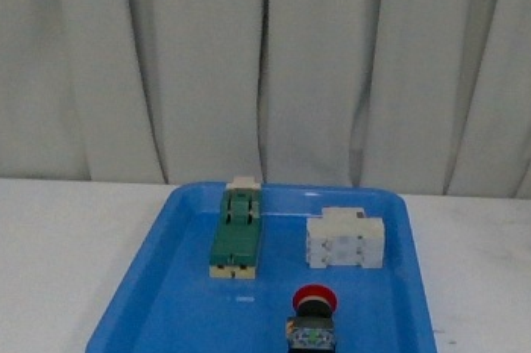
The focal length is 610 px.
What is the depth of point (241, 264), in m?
0.575
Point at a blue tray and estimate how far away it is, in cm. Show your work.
Position in the image: (181, 329)
Endpoints: (121, 283), (423, 296)
Size in the image = sqrt((423 - 121)^2 + (296 - 283)^2) = 302 px
Real size ≈ 26.0 cm
Depth = focal length * real size / size in the image = 610 * 26.0 / 302 = 52.5 cm
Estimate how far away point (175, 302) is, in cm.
55.4
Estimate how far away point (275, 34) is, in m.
0.632
